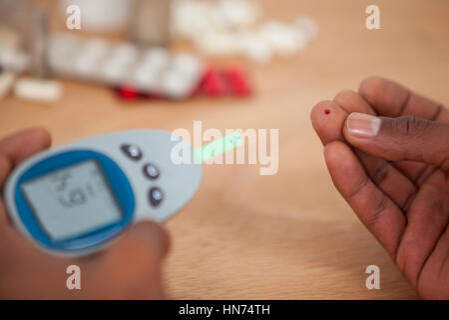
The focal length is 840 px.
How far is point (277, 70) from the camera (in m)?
0.47
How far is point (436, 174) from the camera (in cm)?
35.3
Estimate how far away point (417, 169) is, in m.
0.36
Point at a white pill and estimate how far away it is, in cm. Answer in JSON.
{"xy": [38, 89], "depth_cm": 42.4}
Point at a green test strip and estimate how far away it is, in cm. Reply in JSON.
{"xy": [218, 147], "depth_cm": 39.6}
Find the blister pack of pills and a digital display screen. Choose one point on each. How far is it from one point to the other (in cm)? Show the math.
Blister pack of pills: at (126, 65), depth ≈ 44.2 cm
Digital display screen: at (72, 200), depth ≈ 32.1 cm
Difference in the image plane ≈ 6.5 cm
Depth difference = 44.2 - 32.1 = 12.1 cm
Distance = sqrt(difference in the image plane^2 + depth difference^2) = sqrt(6.5^2 + 12.1^2) = 13.7 cm
